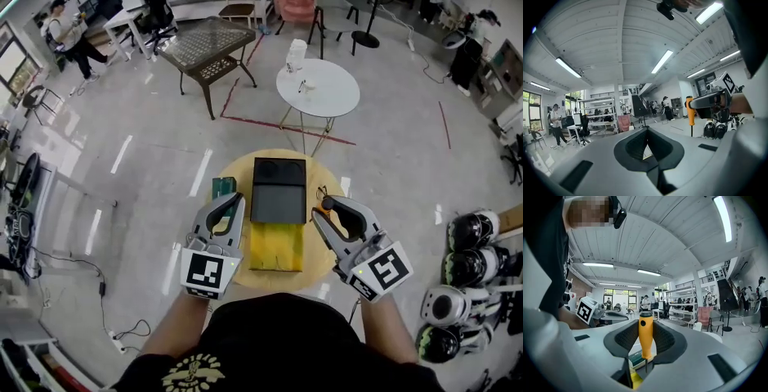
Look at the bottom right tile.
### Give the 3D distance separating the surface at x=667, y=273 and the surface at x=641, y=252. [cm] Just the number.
224.7

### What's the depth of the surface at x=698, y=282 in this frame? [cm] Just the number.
221.2

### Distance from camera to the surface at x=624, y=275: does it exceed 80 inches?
Yes.

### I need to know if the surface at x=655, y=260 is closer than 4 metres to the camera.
Yes.

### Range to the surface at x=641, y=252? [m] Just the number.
1.794

